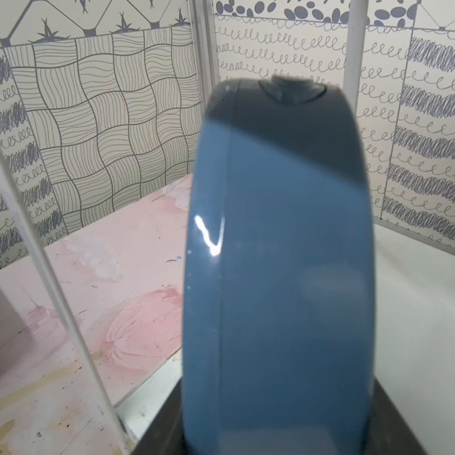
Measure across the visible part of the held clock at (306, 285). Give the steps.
True size ≈ 3.7 cm
Opposite edges: (184, 283), (374, 287)
Apparent size = √((374 - 184)² + (287 - 283)²) = 190 px
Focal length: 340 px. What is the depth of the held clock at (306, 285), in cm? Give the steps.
Depth = focal length · true size / apparent size = 340 · 3.7 / 190 = 6.6 cm
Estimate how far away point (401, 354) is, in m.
0.172
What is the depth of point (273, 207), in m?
0.068
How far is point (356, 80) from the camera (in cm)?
22.8
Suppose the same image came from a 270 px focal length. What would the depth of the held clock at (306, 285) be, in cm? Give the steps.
Depth = focal length · true size / apparent size = 270 · 3.7 / 190 = 5.3 cm
